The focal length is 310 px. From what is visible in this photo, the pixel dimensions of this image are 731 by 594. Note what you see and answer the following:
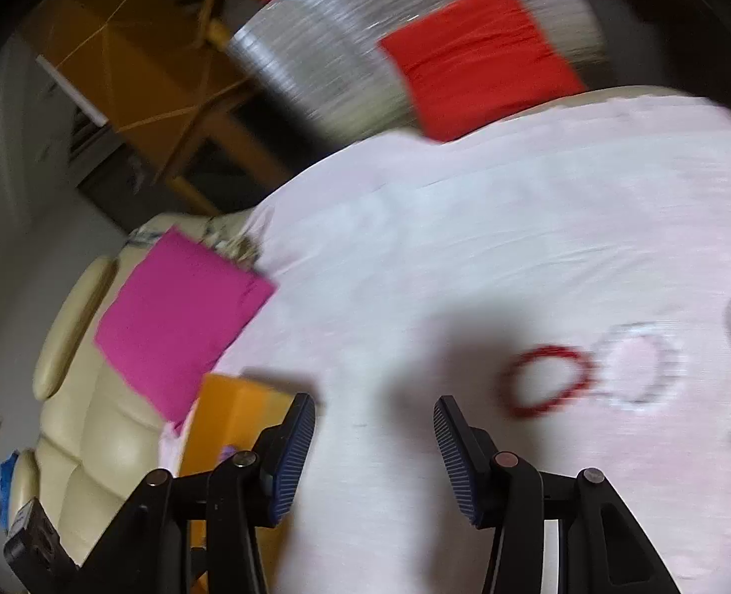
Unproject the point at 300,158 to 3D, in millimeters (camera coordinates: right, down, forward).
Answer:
(-224, -481, 969)

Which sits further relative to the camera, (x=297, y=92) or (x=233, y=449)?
(x=297, y=92)

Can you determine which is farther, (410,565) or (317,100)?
(317,100)

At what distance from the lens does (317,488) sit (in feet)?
0.810

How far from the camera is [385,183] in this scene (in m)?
0.500

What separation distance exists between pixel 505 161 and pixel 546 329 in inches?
11.01

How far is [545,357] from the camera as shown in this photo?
0.190 meters

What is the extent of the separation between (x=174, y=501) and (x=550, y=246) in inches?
11.99

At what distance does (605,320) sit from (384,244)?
30.4cm

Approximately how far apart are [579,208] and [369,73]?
2.644 feet

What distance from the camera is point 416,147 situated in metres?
0.544

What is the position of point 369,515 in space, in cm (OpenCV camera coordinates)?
(0.2, 17.5, 20.1)

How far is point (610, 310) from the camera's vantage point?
0.172 meters

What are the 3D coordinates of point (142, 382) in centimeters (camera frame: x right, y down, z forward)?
(-48.5, 17.4, 51.6)

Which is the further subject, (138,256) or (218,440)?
(138,256)

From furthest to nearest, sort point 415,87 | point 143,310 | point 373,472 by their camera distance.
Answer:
point 415,87
point 143,310
point 373,472

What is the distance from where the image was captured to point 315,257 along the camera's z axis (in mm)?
566

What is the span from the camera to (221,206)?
1047 mm

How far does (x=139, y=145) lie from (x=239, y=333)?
0.920 metres

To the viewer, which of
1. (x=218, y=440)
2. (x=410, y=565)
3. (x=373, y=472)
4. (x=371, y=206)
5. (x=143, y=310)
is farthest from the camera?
(x=143, y=310)

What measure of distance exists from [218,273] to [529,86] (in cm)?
78.9

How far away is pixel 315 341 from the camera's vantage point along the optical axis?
0.386m

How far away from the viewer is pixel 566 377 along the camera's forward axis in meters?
0.172
